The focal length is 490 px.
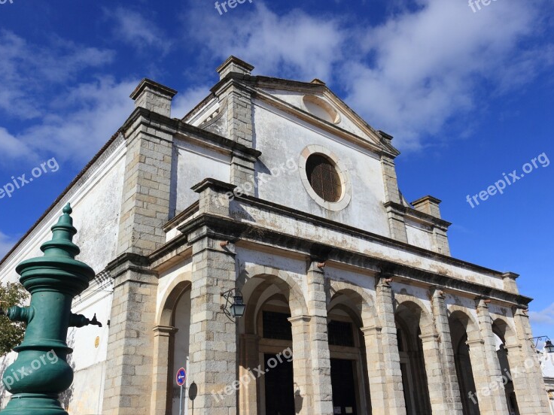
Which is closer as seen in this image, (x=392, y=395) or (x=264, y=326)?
(x=392, y=395)

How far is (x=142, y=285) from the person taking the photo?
36.7 feet

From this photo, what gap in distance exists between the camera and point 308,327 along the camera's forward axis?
34.4 ft

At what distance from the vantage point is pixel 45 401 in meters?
3.33

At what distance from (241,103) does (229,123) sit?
0.89 metres

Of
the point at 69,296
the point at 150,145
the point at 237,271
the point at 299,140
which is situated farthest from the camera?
the point at 299,140

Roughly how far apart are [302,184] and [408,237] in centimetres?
545

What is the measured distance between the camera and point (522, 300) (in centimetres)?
1690

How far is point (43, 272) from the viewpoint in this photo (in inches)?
144

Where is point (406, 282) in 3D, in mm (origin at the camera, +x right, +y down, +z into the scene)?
(3490, 2024, 13272)

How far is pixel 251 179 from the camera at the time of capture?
13.8m

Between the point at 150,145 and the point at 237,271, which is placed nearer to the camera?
the point at 237,271

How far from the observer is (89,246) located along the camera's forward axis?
46.1 feet

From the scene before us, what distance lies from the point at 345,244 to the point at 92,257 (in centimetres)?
697

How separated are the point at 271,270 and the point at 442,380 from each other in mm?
5825

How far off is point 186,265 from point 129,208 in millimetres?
2320

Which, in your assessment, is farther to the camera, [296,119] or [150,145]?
[296,119]

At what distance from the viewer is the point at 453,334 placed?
1768 centimetres

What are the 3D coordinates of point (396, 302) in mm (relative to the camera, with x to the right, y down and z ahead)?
(3107, 2479, 12785)

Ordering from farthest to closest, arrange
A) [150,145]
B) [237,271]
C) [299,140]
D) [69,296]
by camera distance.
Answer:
[299,140] > [150,145] > [237,271] > [69,296]

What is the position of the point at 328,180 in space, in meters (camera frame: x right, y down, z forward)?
(1.71, -0.89, 16.26)

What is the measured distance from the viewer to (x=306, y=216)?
11.6 meters

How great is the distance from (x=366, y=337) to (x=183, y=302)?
4507mm
